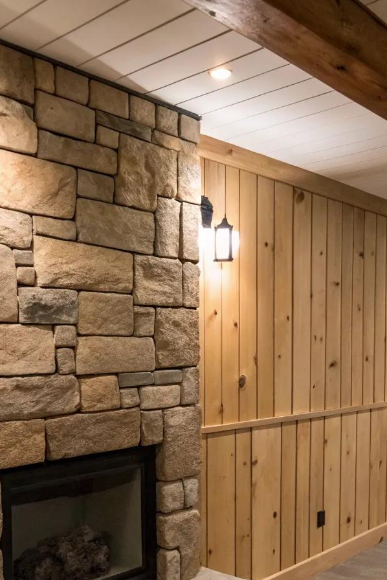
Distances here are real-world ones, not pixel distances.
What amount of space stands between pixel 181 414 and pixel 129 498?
1.40 feet

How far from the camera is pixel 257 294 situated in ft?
11.3

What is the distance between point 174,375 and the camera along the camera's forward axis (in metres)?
2.71

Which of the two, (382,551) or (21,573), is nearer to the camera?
(21,573)

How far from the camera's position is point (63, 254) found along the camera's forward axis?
235cm

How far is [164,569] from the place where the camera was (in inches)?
102

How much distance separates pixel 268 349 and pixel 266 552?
1.14m

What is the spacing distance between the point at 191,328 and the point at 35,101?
1.10 m

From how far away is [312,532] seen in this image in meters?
3.70

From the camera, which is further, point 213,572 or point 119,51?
point 213,572

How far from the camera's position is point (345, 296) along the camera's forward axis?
4096 millimetres

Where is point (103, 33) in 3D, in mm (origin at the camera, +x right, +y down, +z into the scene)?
(-293, -838, 2168)

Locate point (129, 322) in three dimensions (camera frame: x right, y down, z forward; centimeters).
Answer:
(-26, 13, 255)

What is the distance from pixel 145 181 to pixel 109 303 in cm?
54

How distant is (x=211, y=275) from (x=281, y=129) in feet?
2.55

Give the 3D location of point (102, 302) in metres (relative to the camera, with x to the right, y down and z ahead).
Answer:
(-0.35, 0.05, 2.46)

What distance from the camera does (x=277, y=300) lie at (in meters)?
3.58

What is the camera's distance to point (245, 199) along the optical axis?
3417 mm

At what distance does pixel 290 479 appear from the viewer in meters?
3.58

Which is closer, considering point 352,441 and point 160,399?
point 160,399

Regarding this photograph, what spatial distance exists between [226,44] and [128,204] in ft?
2.39

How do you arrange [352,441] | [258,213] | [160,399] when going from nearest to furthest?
[160,399] → [258,213] → [352,441]

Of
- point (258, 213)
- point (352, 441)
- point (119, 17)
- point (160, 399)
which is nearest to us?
point (119, 17)
